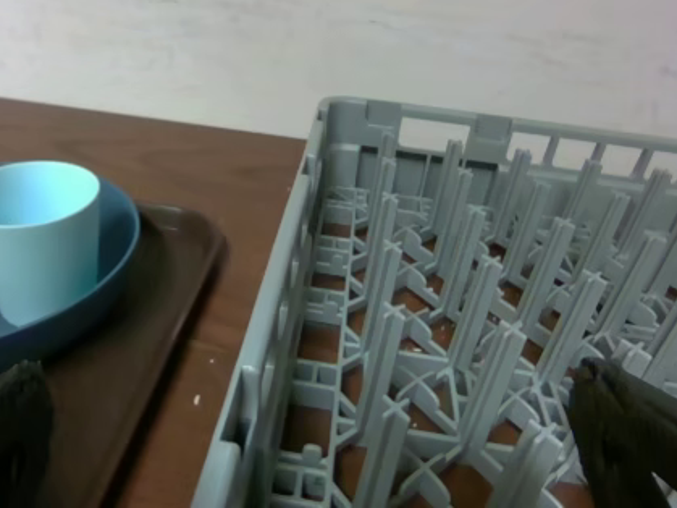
Q1. How should the gripper move sideways to get away from the brown tray @ (104, 376): to the left or to the right?
A1. Right.

Q2. Quick check: if the gripper pushes 7 centimeters straight ahead, do the fingertips stop short of the brown tray @ (104, 376)? (Y/N)
A2. Y.

